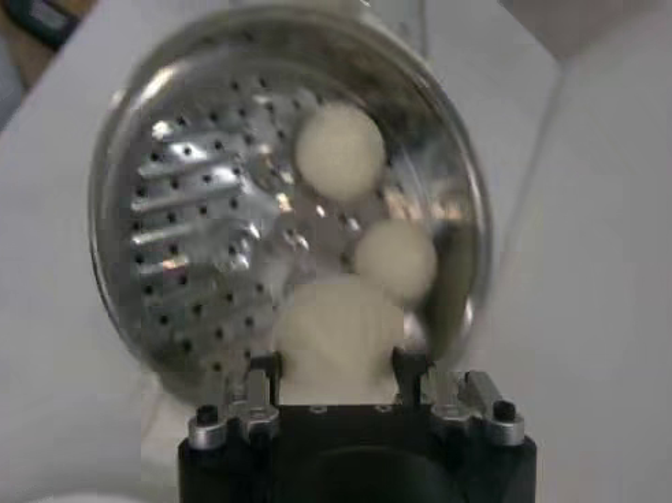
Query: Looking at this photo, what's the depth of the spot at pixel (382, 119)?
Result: 41.5 cm
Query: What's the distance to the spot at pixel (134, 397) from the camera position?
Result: 43.5 cm
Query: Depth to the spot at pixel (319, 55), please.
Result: 37.2 cm
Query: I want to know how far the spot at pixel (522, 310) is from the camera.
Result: 61.4 cm
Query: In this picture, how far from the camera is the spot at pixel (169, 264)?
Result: 32.4 cm
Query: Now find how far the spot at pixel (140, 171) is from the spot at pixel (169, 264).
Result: 7.0 cm
